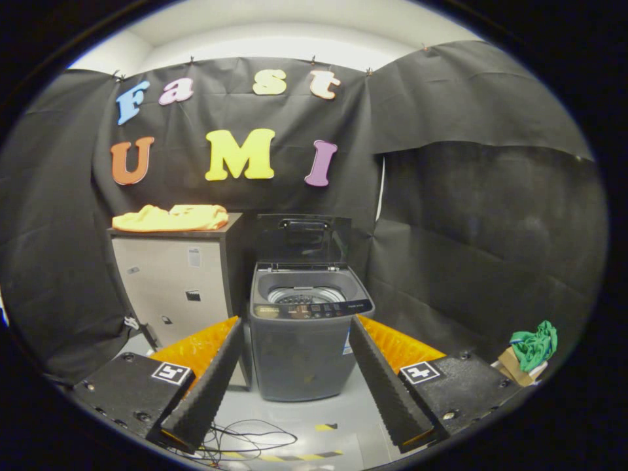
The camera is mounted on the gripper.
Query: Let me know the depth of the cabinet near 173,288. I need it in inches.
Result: Its depth is about 18.7 inches.
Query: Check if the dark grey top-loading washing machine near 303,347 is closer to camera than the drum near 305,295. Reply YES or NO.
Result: YES
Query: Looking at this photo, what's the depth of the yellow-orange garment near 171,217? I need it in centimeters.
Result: It's 48.6 centimeters away.
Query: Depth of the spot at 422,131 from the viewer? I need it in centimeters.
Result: That's 67.9 centimeters.
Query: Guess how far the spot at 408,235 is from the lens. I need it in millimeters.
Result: It's 962 millimeters away.
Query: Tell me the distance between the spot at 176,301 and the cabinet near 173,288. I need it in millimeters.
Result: Approximately 53 millimeters.
